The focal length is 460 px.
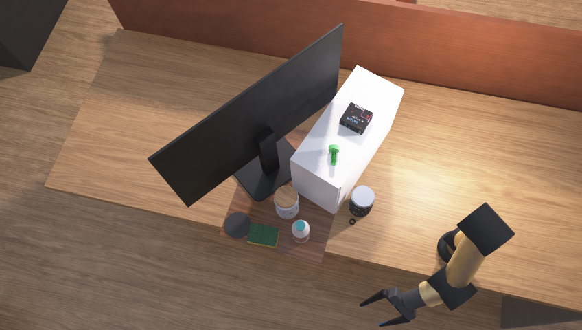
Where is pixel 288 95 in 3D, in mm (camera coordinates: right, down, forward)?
(-7, -189, 1249)

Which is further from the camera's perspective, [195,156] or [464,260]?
[195,156]

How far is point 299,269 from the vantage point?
6.886 ft

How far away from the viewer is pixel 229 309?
2.04 m

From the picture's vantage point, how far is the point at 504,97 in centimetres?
169.0

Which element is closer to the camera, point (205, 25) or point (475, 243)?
point (475, 243)

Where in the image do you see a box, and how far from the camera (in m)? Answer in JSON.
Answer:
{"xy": [356, 118], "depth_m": 1.302}

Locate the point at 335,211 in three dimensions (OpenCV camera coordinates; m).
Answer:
(0.145, 0.150, 1.471)

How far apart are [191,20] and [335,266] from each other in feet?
4.02

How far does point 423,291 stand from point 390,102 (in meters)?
0.55

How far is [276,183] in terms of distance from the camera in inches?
60.14

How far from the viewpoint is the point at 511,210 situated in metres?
1.48

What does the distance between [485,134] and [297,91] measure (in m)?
0.74

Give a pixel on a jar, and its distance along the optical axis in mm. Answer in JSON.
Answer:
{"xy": [286, 202], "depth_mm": 1377}

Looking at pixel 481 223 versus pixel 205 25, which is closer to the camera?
pixel 481 223

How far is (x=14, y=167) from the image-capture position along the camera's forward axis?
2346 millimetres

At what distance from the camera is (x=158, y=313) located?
6.713ft

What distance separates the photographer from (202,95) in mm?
1680

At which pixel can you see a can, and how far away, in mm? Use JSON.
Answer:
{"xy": [362, 201], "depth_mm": 1391}

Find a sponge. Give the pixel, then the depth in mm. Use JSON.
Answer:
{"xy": [263, 235], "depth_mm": 1439}

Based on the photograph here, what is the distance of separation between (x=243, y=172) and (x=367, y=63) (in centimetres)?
62.1
